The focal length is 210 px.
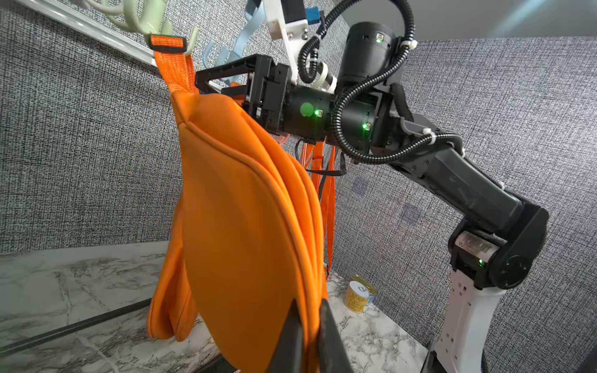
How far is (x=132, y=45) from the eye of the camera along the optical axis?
1.474 feet

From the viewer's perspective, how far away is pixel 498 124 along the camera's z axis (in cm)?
64.1

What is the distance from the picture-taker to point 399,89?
0.231 m

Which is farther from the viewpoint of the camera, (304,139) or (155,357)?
(155,357)

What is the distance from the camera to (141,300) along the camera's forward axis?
43.6cm

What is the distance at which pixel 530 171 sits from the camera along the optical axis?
59.0 cm

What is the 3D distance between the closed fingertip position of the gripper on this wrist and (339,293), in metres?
0.709

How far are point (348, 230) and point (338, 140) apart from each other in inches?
28.89

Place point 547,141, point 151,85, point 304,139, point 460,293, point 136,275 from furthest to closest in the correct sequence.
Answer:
point 547,141, point 151,85, point 136,275, point 460,293, point 304,139

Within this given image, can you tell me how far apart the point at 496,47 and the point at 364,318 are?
35.69 inches

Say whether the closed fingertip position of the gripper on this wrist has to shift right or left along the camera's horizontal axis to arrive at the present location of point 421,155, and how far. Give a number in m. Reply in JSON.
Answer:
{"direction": "right", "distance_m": 0.142}

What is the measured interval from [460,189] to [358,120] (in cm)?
17.3

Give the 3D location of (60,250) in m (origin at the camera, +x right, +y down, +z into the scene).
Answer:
(-0.549, 0.126, 0.467)

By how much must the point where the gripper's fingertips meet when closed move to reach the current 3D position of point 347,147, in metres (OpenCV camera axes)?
(0.046, -0.094, 0.132)

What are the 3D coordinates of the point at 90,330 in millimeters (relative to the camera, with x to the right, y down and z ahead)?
(-367, 224, 354)

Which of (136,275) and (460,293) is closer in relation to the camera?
(460,293)

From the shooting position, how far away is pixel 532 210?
0.919ft

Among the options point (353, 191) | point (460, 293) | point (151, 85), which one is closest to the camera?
point (460, 293)

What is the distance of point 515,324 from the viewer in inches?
23.12

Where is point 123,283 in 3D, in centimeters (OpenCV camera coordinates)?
(-39.7, 19.0, 45.4)

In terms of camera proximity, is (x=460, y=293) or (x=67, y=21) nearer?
(x=460, y=293)

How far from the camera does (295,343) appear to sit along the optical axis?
6.3 centimetres

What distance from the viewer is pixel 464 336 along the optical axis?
34.1 cm

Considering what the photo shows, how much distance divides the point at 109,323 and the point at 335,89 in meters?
0.530

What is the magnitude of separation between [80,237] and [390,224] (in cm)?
93.9

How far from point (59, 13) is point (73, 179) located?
313 mm

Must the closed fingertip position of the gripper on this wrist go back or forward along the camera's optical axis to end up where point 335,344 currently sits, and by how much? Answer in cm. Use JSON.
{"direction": "back", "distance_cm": 2.9}
